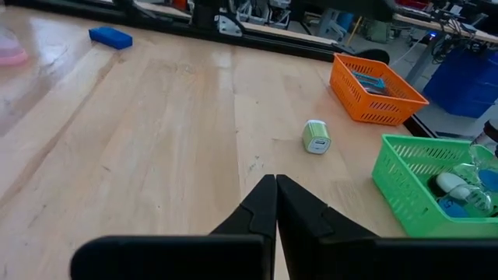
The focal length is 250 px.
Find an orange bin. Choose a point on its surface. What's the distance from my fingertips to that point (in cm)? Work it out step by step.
Where the fingertips would meet: pixel (274, 184), depth ≈ 10.9 cm
Orange bin: pixel (370, 108), depth ≈ 39.2 cm
Forward = object depth - fingertip depth = 39.2 - 10.9 = 28.3 cm
Right of the fingertips ≈ 17.7 cm
Down from the fingertips ≈ -7.0 cm
Straight-line distance = √(forward² + right² + down²) = √(28.3² + 17.7² + (-7.0)²) = 34.1 cm
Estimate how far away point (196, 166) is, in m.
0.272
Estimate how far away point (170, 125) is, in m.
0.313
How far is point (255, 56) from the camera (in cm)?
53.9
